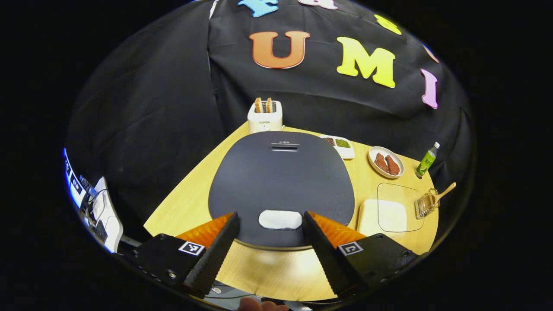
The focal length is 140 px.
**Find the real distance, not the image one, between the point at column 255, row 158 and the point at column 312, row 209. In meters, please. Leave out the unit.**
0.122

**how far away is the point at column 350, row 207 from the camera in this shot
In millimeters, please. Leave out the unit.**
149

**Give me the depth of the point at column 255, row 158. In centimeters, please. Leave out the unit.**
21.7

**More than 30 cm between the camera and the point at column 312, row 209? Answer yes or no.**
no

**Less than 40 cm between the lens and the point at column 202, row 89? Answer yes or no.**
no

